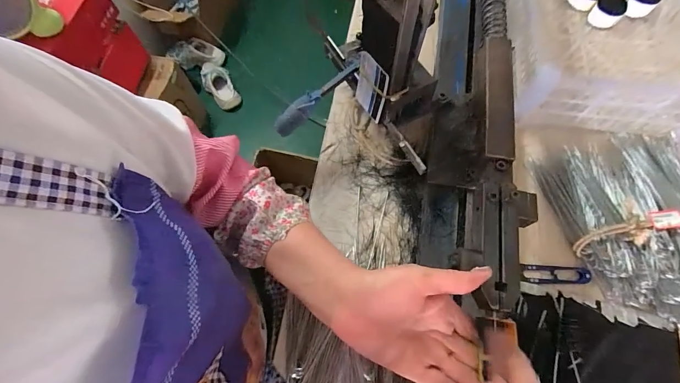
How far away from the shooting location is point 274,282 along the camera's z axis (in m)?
0.465

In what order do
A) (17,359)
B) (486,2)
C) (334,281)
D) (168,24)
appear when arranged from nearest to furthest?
(17,359) < (334,281) < (486,2) < (168,24)

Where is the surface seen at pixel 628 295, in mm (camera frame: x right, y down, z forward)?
(358, 129, 421)

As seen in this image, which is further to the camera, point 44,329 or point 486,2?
point 486,2

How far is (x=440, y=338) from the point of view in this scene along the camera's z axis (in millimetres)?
285

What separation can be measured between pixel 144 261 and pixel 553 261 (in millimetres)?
473

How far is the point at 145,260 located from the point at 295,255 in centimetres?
13.5

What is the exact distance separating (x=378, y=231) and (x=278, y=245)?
191 millimetres

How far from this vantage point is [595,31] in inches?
23.24

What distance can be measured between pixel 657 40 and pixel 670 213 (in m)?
0.334

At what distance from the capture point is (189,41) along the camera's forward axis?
53.03 inches

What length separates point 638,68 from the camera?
561 millimetres

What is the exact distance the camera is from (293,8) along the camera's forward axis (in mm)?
1481

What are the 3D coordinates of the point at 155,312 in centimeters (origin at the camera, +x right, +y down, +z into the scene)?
(-10.9, 7.2, 20.1)

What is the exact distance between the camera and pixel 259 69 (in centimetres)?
147.4

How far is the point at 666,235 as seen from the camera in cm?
42.1

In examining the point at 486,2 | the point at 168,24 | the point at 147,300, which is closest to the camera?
the point at 147,300

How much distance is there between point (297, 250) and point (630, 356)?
0.424 meters

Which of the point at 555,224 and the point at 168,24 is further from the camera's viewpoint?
the point at 168,24

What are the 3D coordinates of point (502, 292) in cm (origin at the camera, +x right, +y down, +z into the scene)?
(13.8, 8.6, 28.7)

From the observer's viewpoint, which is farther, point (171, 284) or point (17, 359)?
point (171, 284)

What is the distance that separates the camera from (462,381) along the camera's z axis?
27.5cm

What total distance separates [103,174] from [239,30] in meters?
1.483
